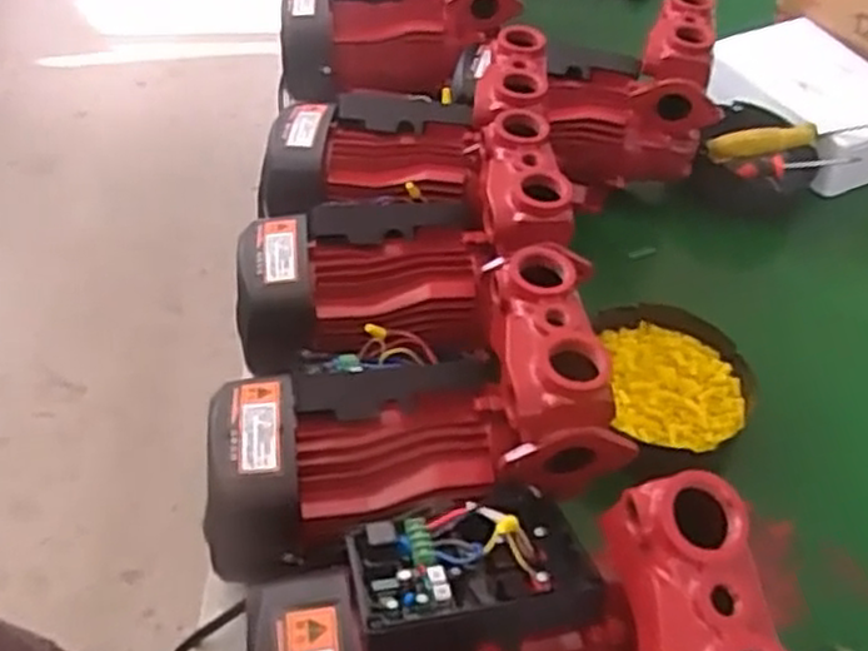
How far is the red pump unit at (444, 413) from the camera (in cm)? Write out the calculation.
Edges: (207, 479), (608, 360)
Real size ~ 26.7 cm
Size in the image = sqrt((608 - 207)**2 + (479 - 360)**2) = 418 px
Focal length ~ 880 px
Distance = focal length * real size / size in the image = 880 * 26.7 / 418 = 56.2 cm
